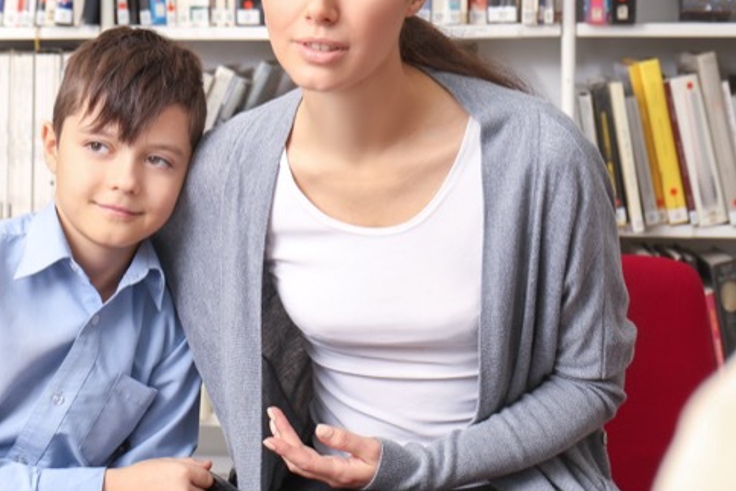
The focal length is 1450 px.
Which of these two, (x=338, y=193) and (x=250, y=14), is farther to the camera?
(x=250, y=14)

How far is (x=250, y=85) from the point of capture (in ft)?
10.5

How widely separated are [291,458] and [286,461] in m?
0.08

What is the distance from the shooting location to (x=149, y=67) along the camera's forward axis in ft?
5.52

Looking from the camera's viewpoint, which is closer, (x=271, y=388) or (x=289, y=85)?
(x=271, y=388)

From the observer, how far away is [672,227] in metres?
3.08

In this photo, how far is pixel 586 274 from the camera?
5.26ft

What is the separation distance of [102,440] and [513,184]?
1.81 ft

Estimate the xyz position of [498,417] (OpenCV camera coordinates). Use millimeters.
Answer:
(140, 184, 1567)

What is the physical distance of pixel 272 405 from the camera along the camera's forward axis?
1.69 meters

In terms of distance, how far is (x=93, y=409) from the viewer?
1.67 m

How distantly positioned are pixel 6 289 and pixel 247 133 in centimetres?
33

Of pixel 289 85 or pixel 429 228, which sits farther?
pixel 289 85

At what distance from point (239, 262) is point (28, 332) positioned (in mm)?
251

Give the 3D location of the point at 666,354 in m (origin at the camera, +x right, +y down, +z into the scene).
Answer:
(0.37, 0.13, 1.78)

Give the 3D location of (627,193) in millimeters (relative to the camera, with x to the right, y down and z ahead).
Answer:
(546, -109, 3046)

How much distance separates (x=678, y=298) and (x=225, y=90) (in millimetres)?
1586

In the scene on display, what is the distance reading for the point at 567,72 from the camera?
119 inches

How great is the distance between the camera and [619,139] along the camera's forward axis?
10.0 ft

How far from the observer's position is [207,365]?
5.57ft

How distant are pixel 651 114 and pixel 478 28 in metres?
0.41
